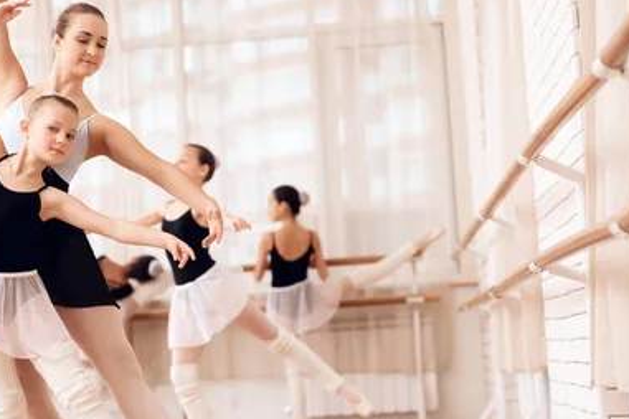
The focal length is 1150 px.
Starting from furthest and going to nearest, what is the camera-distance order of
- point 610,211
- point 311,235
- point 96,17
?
point 311,235, point 96,17, point 610,211

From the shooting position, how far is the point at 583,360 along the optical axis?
3289 mm

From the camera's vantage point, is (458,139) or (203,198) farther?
(458,139)

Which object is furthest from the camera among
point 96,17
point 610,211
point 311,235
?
point 311,235

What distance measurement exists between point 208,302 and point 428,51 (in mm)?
2508

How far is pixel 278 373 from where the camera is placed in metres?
6.29

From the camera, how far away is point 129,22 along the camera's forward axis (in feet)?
21.6

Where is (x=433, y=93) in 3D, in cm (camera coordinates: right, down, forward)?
(66, -65, 647)

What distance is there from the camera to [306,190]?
20.9ft

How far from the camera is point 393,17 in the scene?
21.3 feet

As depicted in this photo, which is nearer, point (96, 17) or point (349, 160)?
point (96, 17)

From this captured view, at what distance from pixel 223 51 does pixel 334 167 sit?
0.93 meters

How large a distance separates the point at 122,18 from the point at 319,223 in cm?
166

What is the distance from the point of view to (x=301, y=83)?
650 centimetres

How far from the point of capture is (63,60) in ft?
10.1

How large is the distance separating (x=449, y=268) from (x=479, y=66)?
51.0 inches

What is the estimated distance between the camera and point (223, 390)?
249 inches

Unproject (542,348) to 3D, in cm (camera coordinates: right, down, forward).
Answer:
(75, 46, 380)

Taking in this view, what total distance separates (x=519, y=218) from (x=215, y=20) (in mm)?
3164

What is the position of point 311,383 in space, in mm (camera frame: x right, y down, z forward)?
(-18, 938, 6159)

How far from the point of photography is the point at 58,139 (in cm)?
282

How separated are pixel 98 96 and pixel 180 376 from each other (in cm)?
254

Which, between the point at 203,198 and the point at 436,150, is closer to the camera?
the point at 203,198
